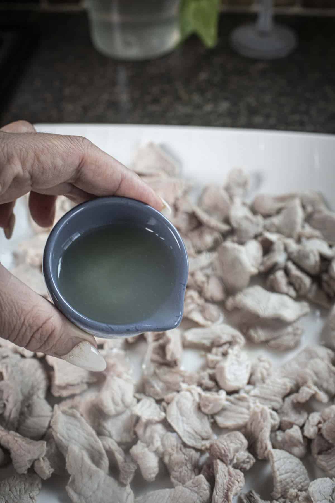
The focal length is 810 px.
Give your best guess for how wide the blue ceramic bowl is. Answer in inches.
Approximately 2.8 in.
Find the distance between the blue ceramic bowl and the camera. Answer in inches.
Approximately 16.6 in.
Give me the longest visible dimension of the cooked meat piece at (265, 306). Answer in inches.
Approximately 1.9 in.
